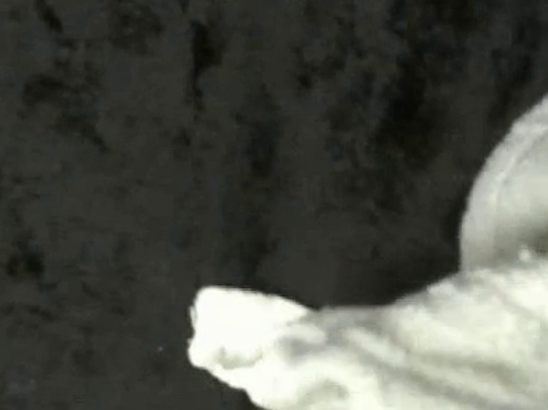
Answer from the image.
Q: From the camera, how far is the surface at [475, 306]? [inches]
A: About 5.6 in
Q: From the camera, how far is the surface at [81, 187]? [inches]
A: About 8.2 in
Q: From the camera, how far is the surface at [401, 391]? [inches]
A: About 5.6 in
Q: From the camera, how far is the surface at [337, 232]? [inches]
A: About 7.7 in
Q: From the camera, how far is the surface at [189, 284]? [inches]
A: About 8.2 in
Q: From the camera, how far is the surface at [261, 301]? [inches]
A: About 7.8 in
